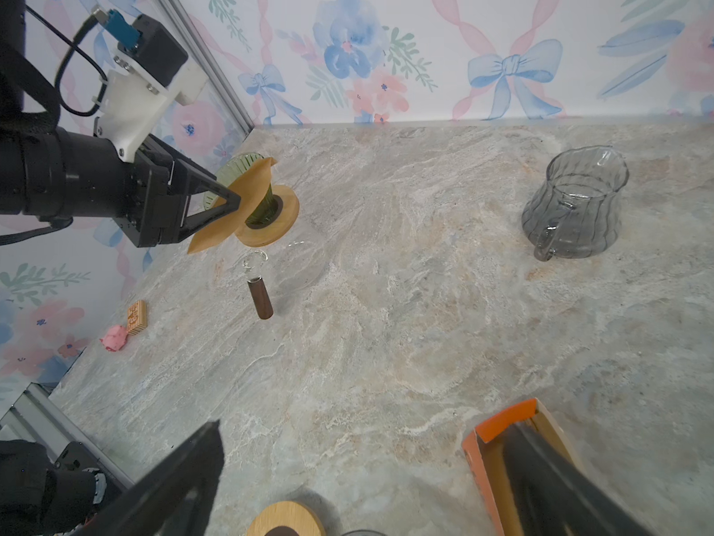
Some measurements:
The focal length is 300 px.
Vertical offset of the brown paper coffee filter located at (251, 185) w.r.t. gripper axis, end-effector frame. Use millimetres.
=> Up 6 mm.
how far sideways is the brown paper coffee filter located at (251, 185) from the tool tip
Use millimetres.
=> Left 133 mm.
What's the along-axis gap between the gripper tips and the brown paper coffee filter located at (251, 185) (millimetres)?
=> About 311 mm.
